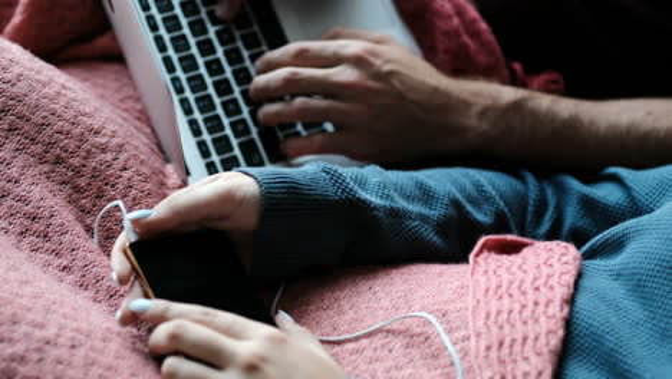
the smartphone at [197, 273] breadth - 2.3 inches
